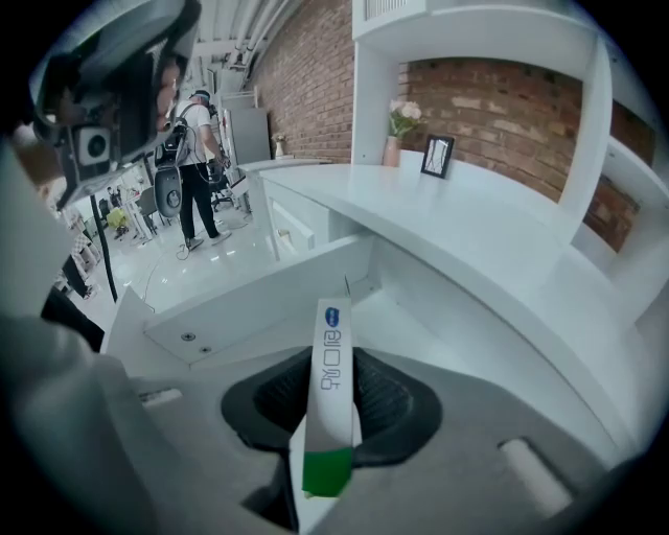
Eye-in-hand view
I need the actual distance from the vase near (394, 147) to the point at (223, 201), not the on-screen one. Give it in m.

3.295m.

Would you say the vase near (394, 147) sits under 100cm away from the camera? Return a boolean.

True

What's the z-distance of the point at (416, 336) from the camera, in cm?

18.5cm.

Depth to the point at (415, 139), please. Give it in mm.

592mm.

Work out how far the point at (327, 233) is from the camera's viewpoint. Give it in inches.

8.6in.

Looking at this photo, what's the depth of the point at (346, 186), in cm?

21.7cm.

